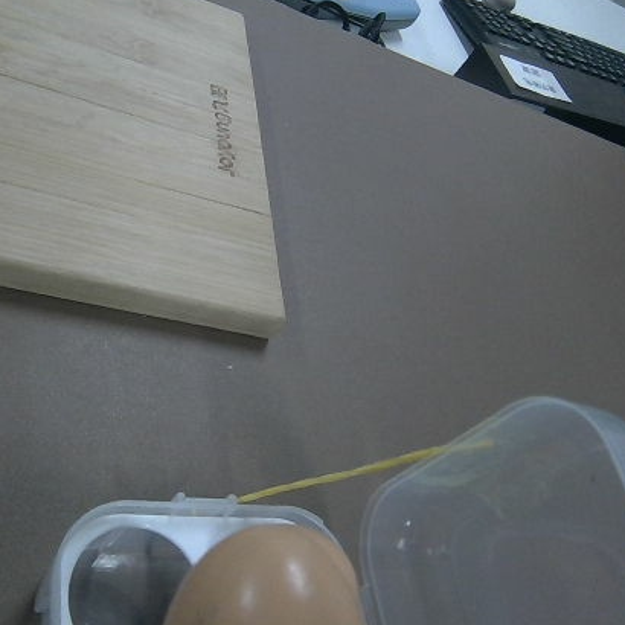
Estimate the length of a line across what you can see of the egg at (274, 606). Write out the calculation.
Physical size ≈ 4.2 cm
Opposite edges: (169, 606), (360, 606)
Size in the image = 360 - 169 = 191 px
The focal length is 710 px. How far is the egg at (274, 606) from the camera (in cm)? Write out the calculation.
Distance = focal length · physical size / size in the image = 710 · 4.2 / 191 = 15.6 cm
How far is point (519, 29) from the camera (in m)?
0.91
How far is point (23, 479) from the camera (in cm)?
24.8
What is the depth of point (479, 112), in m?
0.55
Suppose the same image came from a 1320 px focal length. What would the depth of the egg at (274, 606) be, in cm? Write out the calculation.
Distance = focal length · physical size / size in the image = 1320 · 4.2 / 191 = 29.0 cm
